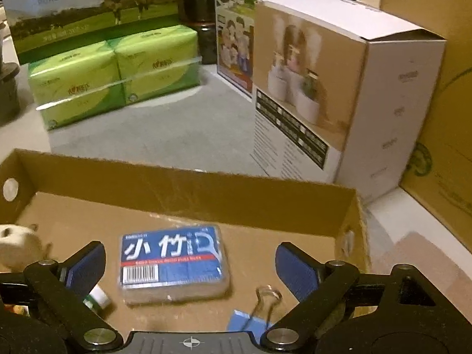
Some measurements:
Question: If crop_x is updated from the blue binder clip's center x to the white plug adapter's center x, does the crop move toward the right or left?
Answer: left

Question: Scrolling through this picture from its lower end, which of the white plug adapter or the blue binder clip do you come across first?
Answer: the blue binder clip

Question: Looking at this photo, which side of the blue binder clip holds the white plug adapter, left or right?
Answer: left

